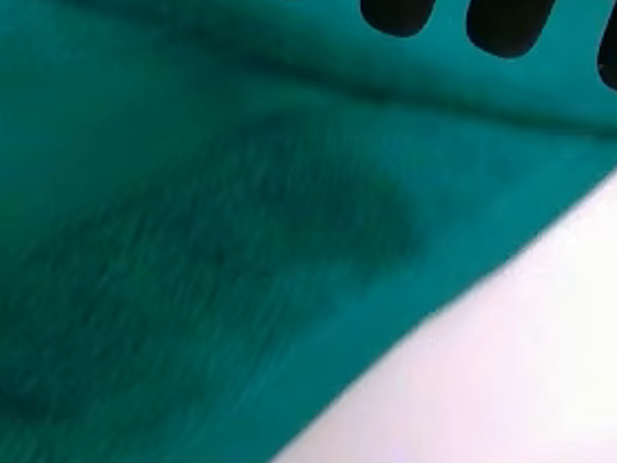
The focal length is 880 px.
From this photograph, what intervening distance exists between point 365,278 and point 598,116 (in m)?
0.165

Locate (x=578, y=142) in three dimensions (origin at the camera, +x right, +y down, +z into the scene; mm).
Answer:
(106, -35, 345)

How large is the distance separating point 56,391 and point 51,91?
2.69 inches

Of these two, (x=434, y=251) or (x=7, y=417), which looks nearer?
(x=7, y=417)

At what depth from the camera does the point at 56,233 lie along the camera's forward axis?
18.9 cm

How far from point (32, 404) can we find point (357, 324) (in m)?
0.092

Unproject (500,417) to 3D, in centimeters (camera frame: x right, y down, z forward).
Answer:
(5.7, 5.6, 26.2)

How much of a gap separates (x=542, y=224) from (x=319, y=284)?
4.51 inches

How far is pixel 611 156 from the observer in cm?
36.0

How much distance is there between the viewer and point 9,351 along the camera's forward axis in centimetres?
17.4

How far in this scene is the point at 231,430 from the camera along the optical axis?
0.649 ft

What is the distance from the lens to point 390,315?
0.244 m

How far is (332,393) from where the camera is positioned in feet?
0.729

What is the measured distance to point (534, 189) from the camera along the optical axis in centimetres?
31.3

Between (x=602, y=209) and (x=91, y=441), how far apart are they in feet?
0.767

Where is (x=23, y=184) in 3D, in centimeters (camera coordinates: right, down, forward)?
(-6.2, -1.0, 18.7)

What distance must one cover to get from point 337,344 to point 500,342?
0.234 ft

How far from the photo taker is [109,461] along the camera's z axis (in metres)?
0.177

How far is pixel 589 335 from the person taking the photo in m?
0.306
